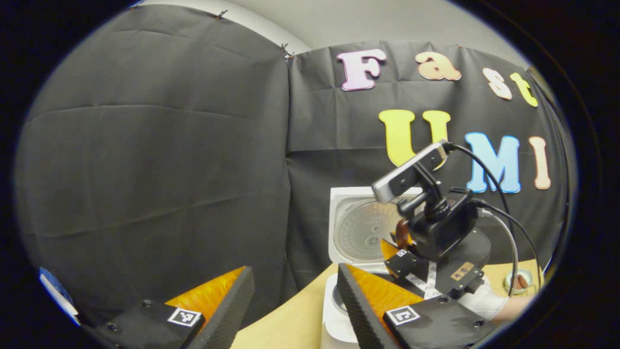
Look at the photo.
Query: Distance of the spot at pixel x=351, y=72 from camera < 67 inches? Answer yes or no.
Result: Yes.
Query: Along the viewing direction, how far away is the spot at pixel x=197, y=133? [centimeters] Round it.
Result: 61 centimeters.
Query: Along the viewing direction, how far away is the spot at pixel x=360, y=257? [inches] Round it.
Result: 19 inches.
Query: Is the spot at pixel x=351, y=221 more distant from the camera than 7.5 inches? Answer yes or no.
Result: Yes.
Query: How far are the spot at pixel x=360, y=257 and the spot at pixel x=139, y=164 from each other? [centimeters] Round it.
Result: 76 centimeters.
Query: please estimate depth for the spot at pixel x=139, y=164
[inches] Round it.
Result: 16 inches.
